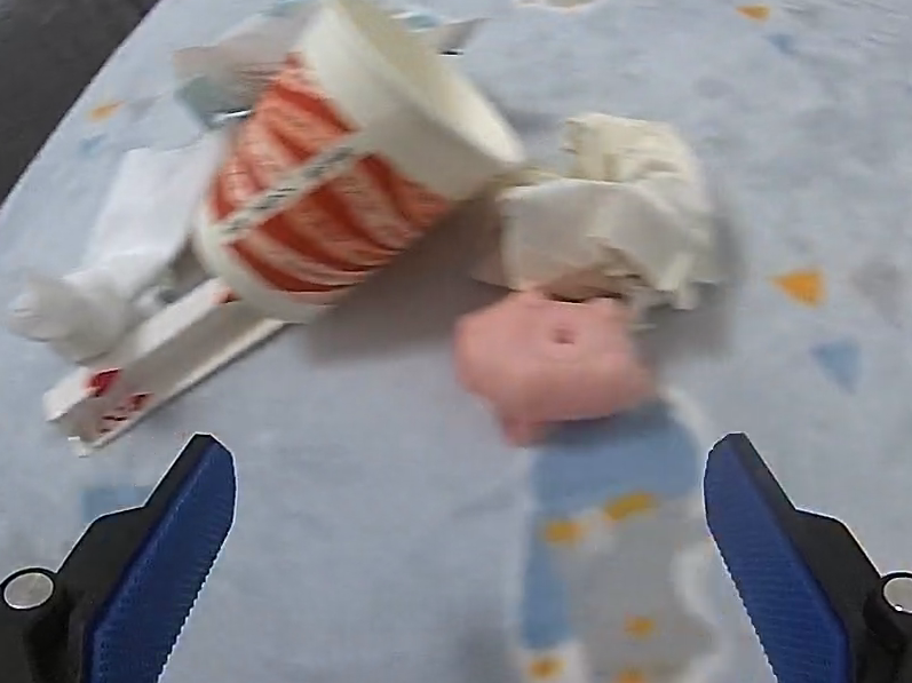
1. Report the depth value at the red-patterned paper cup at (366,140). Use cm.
About 17 centimetres
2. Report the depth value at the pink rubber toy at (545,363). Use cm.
About 17 centimetres
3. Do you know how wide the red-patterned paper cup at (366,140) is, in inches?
About 2 inches
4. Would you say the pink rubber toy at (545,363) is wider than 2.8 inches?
No
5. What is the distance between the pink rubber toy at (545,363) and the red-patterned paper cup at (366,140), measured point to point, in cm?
About 7 centimetres
